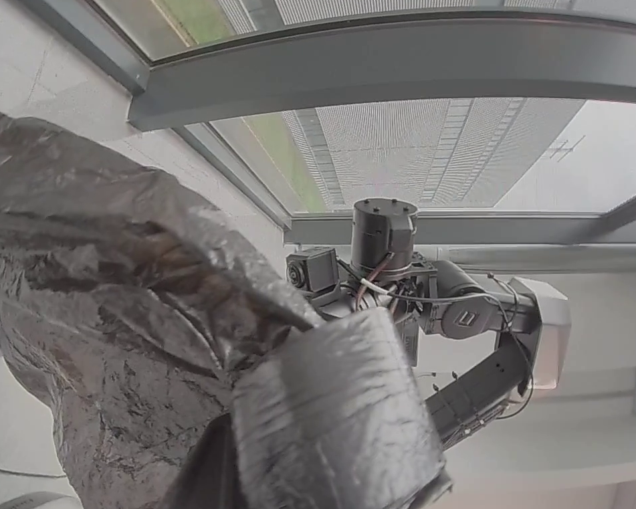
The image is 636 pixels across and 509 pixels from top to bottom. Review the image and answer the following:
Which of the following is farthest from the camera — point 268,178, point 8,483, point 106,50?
point 268,178

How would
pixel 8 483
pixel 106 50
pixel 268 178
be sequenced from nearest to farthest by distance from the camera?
1. pixel 8 483
2. pixel 106 50
3. pixel 268 178

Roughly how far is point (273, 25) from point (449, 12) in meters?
0.350

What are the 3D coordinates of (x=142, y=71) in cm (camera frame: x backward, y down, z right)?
(-68.1, -43.3, -39.5)

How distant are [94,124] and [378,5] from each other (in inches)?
24.97

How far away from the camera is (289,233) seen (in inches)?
80.98

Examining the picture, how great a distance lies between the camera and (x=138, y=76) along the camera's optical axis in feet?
2.195

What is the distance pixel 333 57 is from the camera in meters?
0.614

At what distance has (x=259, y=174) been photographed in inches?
54.92

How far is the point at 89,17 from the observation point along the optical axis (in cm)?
49.7

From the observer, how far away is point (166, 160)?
0.894 m

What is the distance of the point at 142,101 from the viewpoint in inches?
27.04

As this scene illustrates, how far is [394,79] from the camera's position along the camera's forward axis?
59.1cm

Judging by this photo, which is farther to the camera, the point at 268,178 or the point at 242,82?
the point at 268,178

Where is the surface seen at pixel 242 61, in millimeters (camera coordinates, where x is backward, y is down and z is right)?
(-649, -402, -143)

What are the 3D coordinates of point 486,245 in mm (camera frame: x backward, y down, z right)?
(-1902, -45, 940)

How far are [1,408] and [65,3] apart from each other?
2.468ft

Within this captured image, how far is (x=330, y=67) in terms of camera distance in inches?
24.15

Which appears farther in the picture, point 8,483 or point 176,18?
point 176,18

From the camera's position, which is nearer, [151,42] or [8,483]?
[8,483]

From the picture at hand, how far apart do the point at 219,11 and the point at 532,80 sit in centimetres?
60.0

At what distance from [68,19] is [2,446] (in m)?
0.795

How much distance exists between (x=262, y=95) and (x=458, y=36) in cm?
39.1
